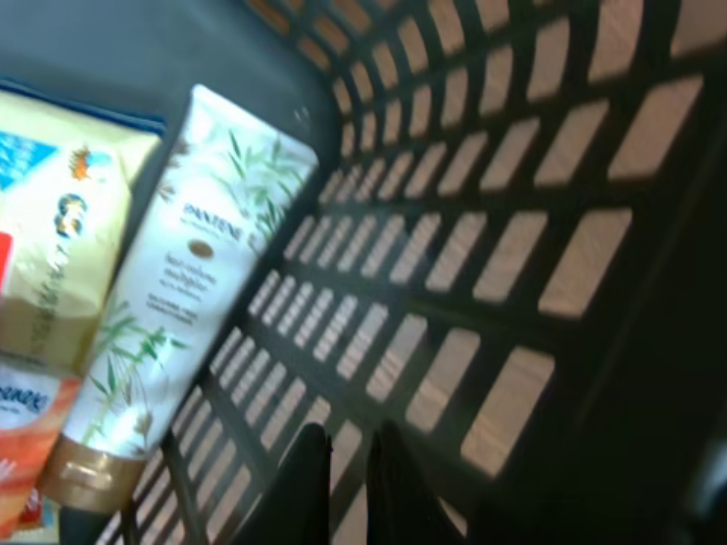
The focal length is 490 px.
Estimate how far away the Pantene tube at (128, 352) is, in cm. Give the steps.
Real size ≈ 21.0 cm
Edge pixels: (48, 494), (259, 120)
Size in the image = √((259 − 48)² + (494 − 120)²) = 429 px
Distance from the camera = focal length × real size ÷ size in the image = 490 × 21.0 ÷ 429 = 24.0 cm
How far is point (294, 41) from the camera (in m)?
0.260
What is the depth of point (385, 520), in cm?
6.2
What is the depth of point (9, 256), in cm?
21.7
